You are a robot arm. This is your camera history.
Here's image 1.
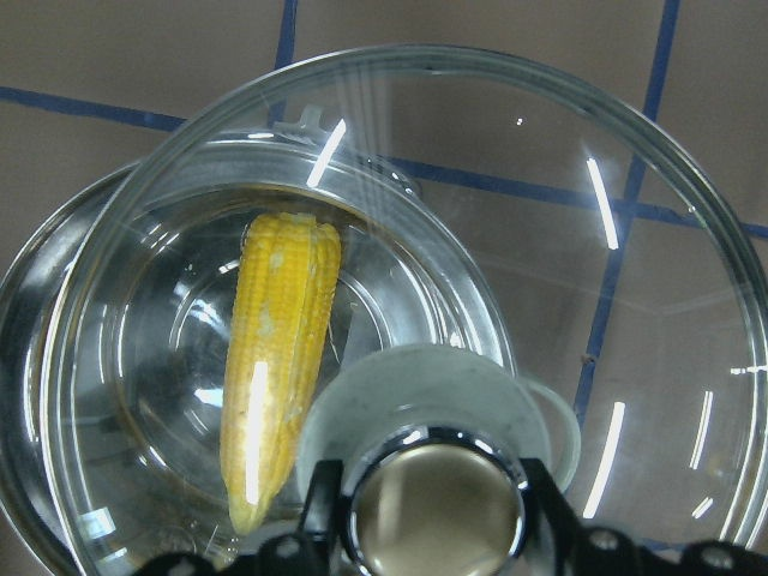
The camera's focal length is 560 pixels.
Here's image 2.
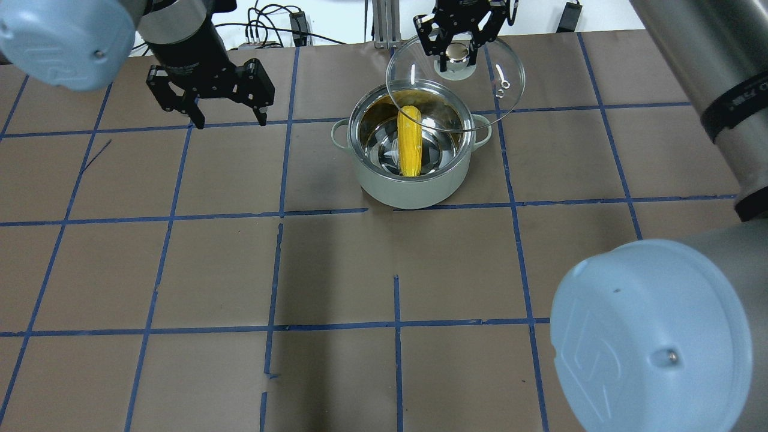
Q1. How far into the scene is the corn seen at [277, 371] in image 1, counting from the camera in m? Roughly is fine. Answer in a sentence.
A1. The camera is 0.29 meters from the corn seen at [277, 371] in image 1.

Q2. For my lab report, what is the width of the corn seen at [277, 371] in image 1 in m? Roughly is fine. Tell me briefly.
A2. Close to 0.05 meters.

